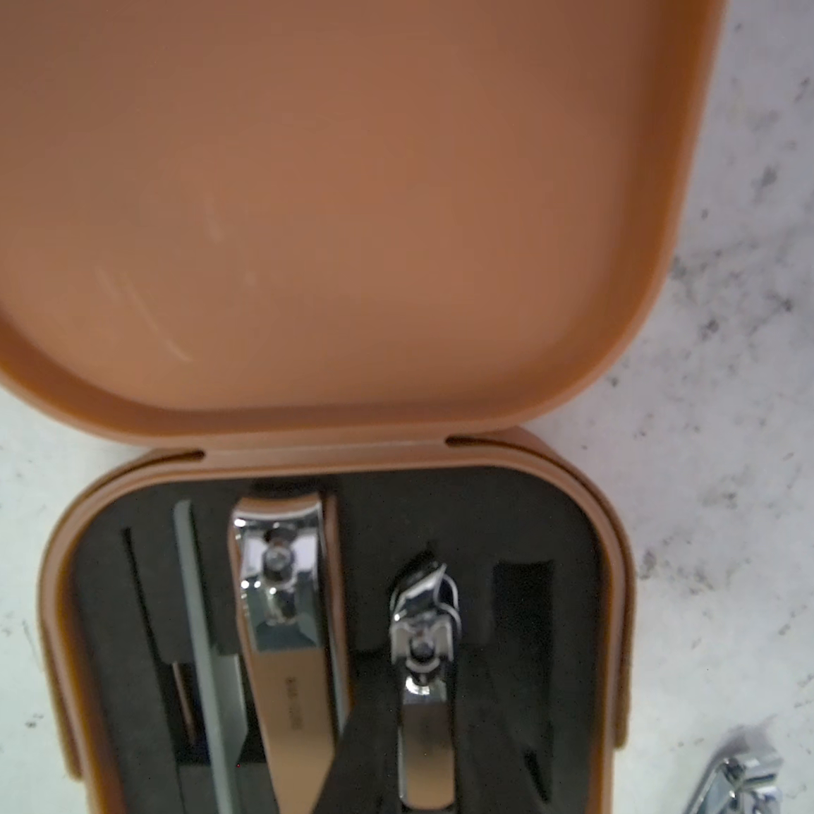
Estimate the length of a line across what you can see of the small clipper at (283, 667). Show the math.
Real span ≈ 1.8 cm
Opposite edges: (248, 671), (347, 662)
Span in the image = √((347 − 248)² + (671 − 662)²) = 99 px
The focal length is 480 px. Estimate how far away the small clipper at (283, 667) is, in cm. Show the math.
Distance from the camera = focal length × real span / span in the image = 480 × 1.8 / 99 = 8.7 cm
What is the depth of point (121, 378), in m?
0.08
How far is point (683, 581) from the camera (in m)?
0.11
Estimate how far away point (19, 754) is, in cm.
11.4
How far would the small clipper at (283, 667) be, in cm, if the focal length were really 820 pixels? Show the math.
Distance from the camera = focal length × real span / span in the image = 820 × 1.8 / 99 = 14.9 cm
